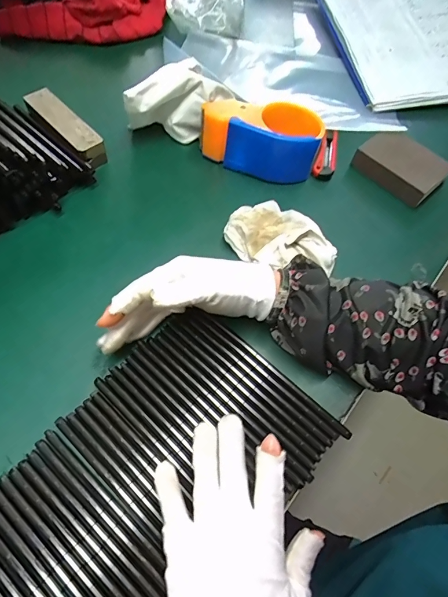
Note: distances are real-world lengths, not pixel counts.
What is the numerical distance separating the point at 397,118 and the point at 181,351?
1.470 feet

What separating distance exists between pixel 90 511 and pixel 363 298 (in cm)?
26.4

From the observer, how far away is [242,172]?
1.498 ft

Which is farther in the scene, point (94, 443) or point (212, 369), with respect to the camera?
point (212, 369)

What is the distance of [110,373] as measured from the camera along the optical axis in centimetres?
32.0

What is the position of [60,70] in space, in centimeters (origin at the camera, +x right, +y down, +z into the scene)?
(-25.9, -36.1, 59.2)

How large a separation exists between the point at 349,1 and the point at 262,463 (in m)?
0.74

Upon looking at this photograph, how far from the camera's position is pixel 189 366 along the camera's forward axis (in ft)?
1.07

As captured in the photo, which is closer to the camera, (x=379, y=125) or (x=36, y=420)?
(x=379, y=125)

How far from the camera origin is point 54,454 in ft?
0.94

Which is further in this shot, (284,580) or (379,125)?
(379,125)

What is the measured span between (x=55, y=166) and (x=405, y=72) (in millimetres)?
545

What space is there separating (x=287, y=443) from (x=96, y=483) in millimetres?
149

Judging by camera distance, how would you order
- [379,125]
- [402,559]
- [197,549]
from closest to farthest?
1. [402,559]
2. [197,549]
3. [379,125]

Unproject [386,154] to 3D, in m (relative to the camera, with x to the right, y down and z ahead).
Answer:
(0.195, -0.173, 0.448)

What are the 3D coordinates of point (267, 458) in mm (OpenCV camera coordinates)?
(31, 116, 271)

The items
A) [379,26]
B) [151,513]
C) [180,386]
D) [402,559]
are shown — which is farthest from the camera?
[379,26]

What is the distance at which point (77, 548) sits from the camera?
0.26m

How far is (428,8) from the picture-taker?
0.61 meters

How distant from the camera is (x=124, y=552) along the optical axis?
25.9 cm

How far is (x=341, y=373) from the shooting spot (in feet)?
1.08

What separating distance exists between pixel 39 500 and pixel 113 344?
0.12 m

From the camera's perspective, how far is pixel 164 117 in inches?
18.65
